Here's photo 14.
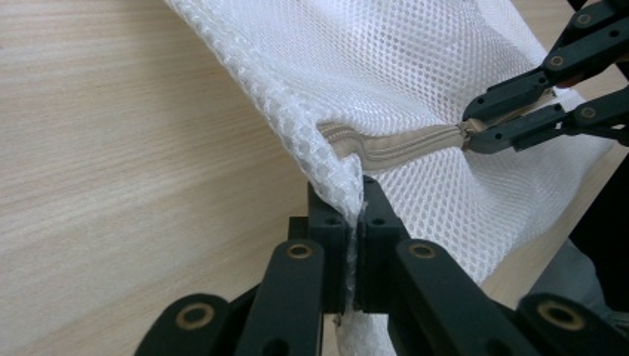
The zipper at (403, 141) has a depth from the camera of 15.3 cm.
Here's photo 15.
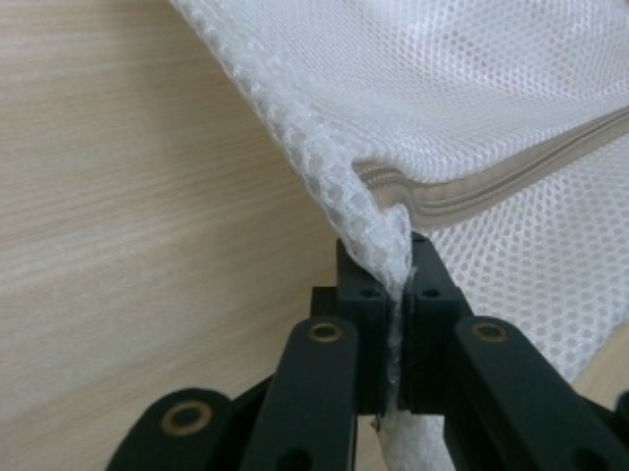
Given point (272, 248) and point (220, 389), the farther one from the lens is point (272, 248).
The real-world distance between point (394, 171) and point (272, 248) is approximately 4.5 cm.
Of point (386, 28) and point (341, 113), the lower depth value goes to point (341, 113).
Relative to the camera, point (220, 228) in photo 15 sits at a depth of 13.2 cm.
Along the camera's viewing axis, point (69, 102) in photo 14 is 11.7 cm out.
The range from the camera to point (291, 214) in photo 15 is 14.4 cm.
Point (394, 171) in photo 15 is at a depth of 13.0 cm.
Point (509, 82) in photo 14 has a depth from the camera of 15.7 cm.
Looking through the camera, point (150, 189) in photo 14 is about 11.9 cm away.
